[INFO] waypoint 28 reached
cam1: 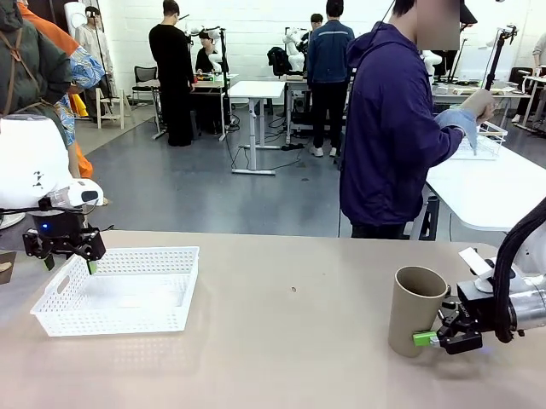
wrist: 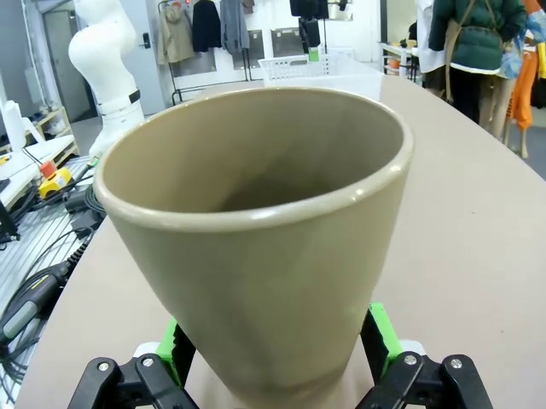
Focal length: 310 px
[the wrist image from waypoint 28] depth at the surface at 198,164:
11 cm.
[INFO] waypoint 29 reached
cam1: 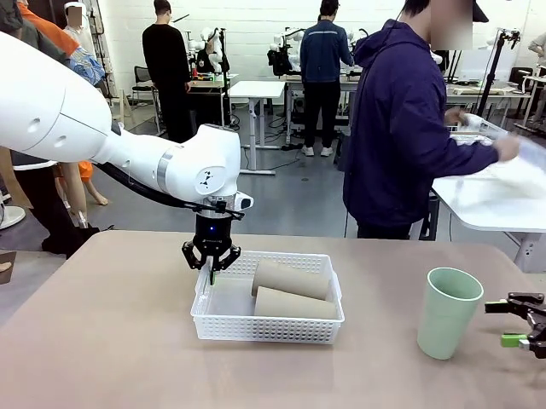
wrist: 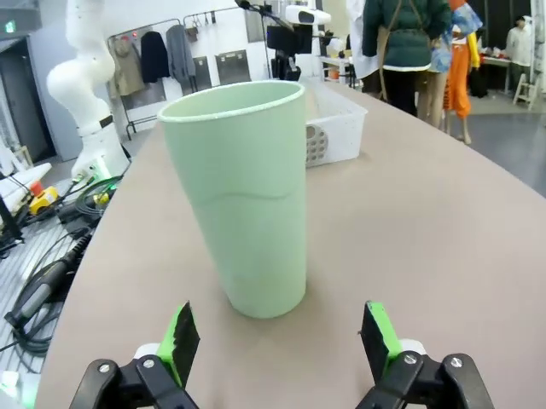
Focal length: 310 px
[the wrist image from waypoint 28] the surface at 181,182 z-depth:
11 cm.
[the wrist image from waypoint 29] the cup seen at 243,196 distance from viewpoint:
16 cm.
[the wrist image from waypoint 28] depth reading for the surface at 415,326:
19 cm.
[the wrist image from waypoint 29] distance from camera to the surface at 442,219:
30 cm.
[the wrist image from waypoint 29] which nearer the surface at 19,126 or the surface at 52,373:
The surface at 52,373.
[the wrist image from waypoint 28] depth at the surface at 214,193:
12 cm.
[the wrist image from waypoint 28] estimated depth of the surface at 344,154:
11 cm.
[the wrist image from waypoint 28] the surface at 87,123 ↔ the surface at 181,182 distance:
485 cm.
